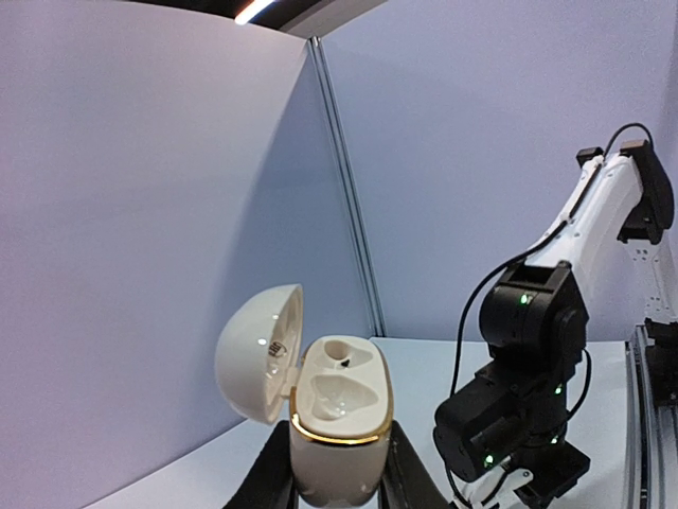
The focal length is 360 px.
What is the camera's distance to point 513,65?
68.2 centimetres

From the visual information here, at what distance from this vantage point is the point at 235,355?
7.7cm

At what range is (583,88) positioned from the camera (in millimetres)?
595

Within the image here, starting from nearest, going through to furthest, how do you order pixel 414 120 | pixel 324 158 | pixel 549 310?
pixel 549 310, pixel 414 120, pixel 324 158

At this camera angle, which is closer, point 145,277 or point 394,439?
point 394,439

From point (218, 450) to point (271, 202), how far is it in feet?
1.830

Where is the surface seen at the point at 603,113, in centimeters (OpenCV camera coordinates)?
(56.7, -28.8, 58.3)

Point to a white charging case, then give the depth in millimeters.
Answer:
[336,424], 67 millimeters

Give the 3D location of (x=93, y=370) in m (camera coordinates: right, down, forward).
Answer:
(-0.410, 0.204, 0.492)

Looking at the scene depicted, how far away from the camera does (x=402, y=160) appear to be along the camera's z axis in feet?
3.044

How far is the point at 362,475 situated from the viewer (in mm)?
64

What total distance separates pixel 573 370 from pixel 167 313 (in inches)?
24.87

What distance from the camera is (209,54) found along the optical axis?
0.716 metres

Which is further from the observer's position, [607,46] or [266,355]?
[607,46]

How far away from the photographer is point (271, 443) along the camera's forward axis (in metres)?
0.077

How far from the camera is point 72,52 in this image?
47.3 centimetres

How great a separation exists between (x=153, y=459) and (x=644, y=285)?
2.838 ft

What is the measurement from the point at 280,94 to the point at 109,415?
2.726 feet
